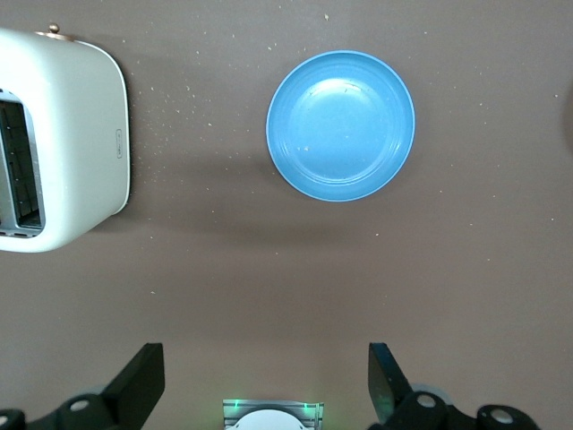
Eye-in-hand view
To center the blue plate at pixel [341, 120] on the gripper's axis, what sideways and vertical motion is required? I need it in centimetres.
Aligning the claw with the blue plate at pixel [341, 120] in the gripper's own frame takes 8 cm to the right and 17 cm up.
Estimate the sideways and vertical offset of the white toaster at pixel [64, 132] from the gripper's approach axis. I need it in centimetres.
Shift 21 cm to the left and 13 cm up.
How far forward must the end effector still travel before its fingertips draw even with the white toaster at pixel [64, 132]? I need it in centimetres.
Close to 19 cm.
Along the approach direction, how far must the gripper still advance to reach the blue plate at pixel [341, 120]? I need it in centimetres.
33 cm from the fingertips.
